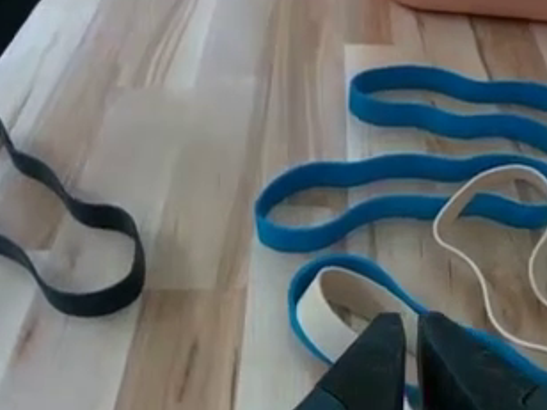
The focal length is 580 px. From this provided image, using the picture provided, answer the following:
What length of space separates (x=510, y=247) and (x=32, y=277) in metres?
0.212

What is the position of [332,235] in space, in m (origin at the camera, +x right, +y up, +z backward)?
(0.028, -0.014, -0.261)

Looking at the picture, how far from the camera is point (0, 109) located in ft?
1.110

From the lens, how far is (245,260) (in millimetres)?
260

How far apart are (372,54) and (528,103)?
10.3cm

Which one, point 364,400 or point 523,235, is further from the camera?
point 523,235

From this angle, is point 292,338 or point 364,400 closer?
point 364,400

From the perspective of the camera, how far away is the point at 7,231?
0.278 meters

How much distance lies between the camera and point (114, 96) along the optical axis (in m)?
0.344

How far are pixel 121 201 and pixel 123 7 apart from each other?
17.9 cm

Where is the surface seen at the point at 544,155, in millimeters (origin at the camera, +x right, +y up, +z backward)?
(148, 28, -299)

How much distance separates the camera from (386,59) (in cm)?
36.3

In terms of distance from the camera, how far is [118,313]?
0.802ft

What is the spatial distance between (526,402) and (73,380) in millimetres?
196

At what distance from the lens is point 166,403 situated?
8.51 inches

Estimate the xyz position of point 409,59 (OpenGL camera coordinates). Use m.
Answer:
(0.087, 0.093, -0.363)

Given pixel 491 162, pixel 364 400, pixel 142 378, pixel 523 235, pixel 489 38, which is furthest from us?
pixel 489 38

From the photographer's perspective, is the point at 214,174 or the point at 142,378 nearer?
the point at 142,378

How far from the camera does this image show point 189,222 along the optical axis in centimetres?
27.7

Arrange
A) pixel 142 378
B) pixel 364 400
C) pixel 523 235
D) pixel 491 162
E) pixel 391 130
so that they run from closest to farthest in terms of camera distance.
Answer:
pixel 364 400, pixel 142 378, pixel 523 235, pixel 491 162, pixel 391 130

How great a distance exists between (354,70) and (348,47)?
0.086 feet

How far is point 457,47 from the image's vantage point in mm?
373

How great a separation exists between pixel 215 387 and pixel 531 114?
0.776ft
